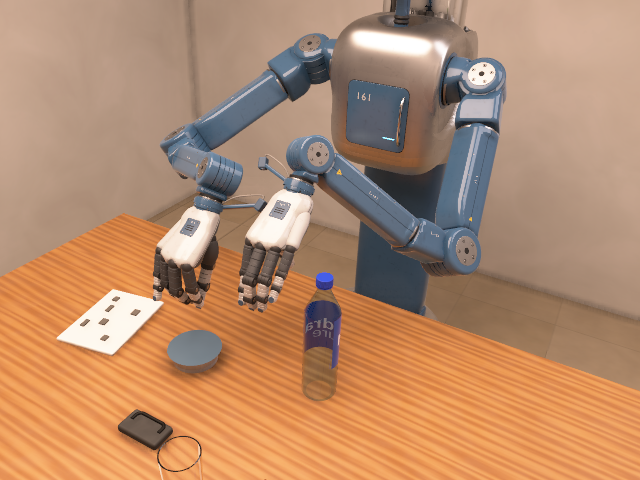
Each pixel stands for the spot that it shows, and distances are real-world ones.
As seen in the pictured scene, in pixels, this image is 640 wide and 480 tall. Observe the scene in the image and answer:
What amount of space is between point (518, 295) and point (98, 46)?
7.897 feet

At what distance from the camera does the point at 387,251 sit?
2026mm

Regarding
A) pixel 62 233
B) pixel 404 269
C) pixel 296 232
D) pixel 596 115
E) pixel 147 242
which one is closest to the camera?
pixel 296 232

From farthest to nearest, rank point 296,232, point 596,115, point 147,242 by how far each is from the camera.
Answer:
point 596,115 > point 147,242 > point 296,232

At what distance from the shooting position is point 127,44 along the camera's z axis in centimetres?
287.2

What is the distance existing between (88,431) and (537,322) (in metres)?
2.138

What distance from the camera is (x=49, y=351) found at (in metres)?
1.313

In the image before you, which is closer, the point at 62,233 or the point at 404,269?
the point at 404,269

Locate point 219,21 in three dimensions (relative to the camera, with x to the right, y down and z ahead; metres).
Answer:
(-0.558, -1.213, 3.122)

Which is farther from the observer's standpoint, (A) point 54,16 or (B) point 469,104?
(A) point 54,16

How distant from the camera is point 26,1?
92.34 inches

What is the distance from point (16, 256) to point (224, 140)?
158.7 centimetres

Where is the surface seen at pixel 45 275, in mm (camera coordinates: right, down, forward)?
(-770, 100, 1577)

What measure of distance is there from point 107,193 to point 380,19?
2009mm

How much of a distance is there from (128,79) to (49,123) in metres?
0.519

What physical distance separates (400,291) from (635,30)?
1.390 m

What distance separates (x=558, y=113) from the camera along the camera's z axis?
8.127 ft

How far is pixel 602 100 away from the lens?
93.37 inches

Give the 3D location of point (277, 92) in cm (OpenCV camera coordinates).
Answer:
(-12.3, -42.7, 163.0)

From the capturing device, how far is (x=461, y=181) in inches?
53.16

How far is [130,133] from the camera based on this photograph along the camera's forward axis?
3057mm

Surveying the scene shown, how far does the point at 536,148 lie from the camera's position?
258.7 centimetres

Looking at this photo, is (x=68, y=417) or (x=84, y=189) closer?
(x=68, y=417)
